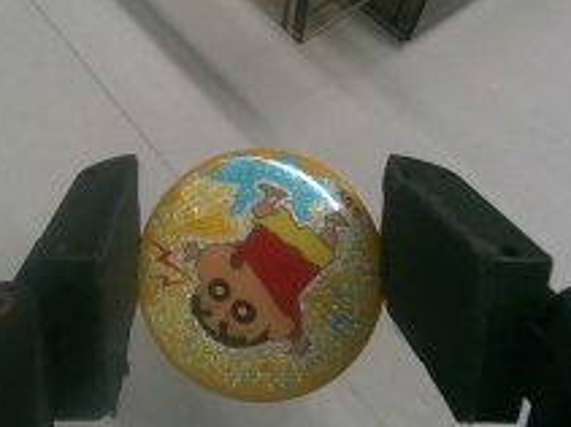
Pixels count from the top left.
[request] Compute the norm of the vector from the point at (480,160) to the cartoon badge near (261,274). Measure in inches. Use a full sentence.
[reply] Taking depth into account, the point at (480,160) and the cartoon badge near (261,274) are 5.3 inches apart.
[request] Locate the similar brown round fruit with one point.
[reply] I can't find the similar brown round fruit in this picture.
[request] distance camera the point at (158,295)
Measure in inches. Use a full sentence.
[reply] The image puts the point at (158,295) at a depth of 3.4 inches.
